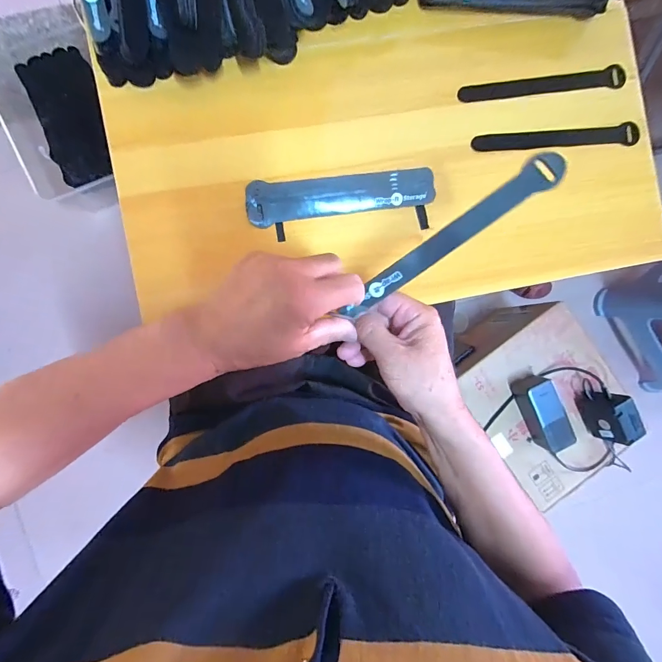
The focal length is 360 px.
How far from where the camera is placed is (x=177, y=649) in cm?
16.9

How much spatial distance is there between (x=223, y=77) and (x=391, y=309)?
30.6cm

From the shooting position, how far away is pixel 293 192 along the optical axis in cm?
38.4

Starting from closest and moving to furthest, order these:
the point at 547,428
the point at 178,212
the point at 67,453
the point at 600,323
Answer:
1. the point at 67,453
2. the point at 178,212
3. the point at 547,428
4. the point at 600,323

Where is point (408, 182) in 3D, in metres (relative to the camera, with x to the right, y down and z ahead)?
(0.084, -0.162, 0.389)

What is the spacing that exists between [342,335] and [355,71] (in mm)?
308

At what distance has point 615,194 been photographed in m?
0.414

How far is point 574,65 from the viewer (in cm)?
40.9

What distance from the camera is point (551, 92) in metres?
0.408

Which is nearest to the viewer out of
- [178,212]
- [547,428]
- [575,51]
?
[178,212]

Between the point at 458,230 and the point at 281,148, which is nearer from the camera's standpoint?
the point at 458,230

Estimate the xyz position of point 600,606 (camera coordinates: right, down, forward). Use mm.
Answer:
(205, 210, 272)

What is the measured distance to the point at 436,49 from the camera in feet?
1.301

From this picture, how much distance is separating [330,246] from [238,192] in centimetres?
11.2

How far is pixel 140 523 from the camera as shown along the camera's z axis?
11.13 inches

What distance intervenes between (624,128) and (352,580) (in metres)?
0.541

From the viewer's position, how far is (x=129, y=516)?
29.7cm

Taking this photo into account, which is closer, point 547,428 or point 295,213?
point 295,213

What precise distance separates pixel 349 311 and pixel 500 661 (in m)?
0.243

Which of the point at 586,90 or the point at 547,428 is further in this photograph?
the point at 547,428

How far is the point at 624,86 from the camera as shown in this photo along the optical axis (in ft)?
1.349

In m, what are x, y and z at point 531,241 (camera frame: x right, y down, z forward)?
(0.233, -0.104, 0.416)

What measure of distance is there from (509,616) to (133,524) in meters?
0.274
